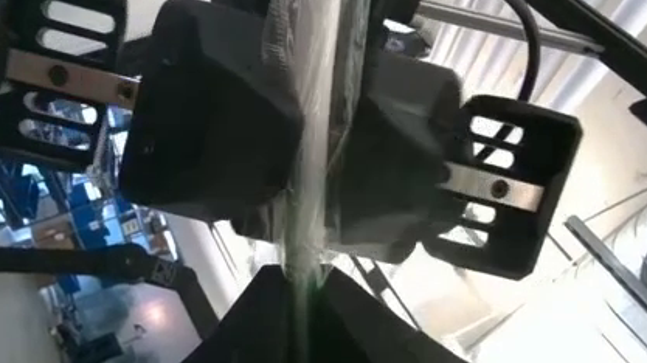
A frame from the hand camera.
Question: camera distance: pixel column 492, row 96 less than pixel column 348, row 340? True or false?
Answer: false

Question: In this image, is pixel column 494, row 354 over 5 meters away from the camera? True or false?
Answer: false

Question: How much more distant than pixel column 629, row 168 is pixel column 171, row 340? Answer in m. Leave out the unit.
Answer: 3.35

Question: Report the depth value at pixel column 2, row 86. Answer in m. Leave out the unit.
Answer: 0.14

Question: Pixel column 2, row 86 and pixel column 629, row 168: distance? Answer in m. Leave out the unit.
Answer: 2.34

Question: Please report the distance between the lens and pixel column 432, row 283. Answer in m. Leave out the unit.
Answer: 3.01

